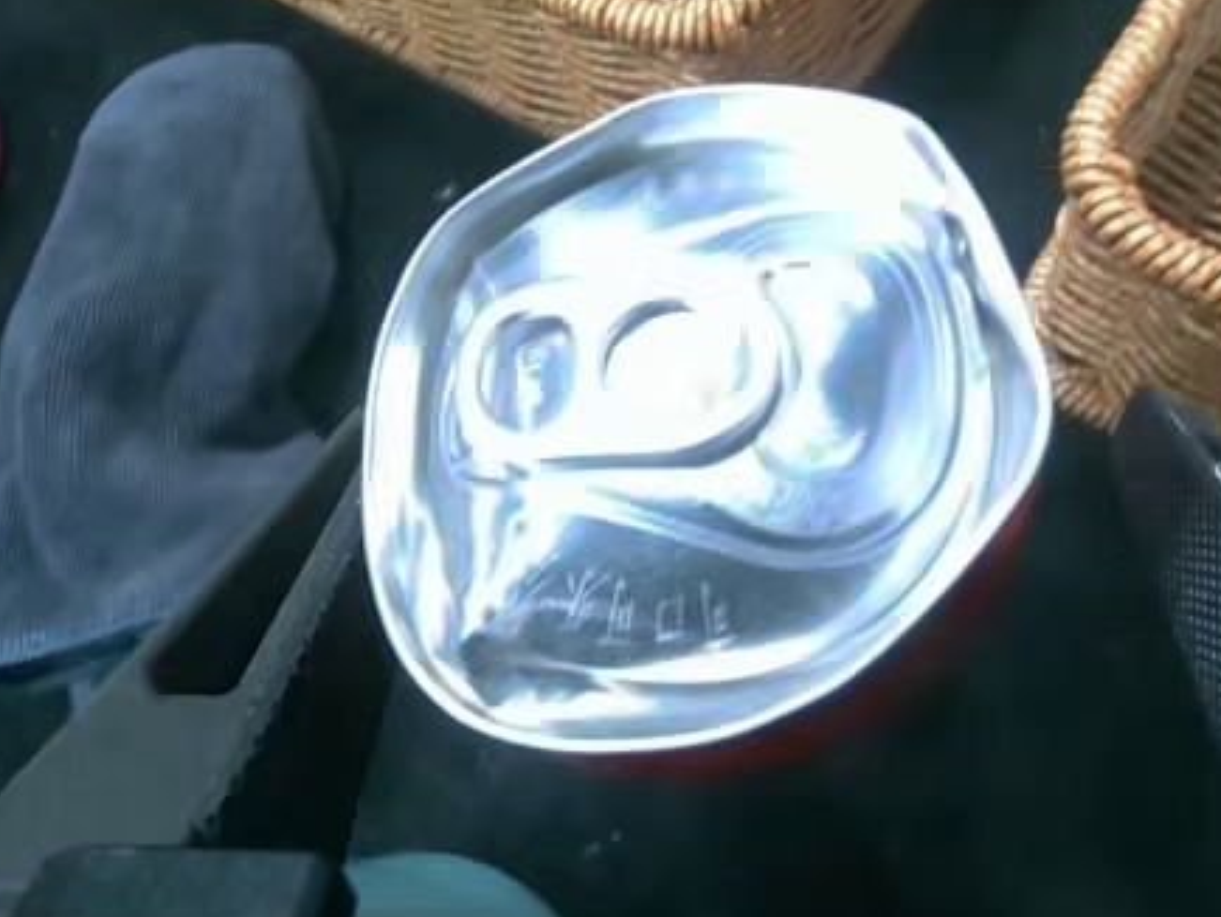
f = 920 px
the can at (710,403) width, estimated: 67 mm
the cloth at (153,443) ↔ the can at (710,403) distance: 174 mm
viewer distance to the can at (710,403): 84 mm
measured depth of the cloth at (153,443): 204 mm
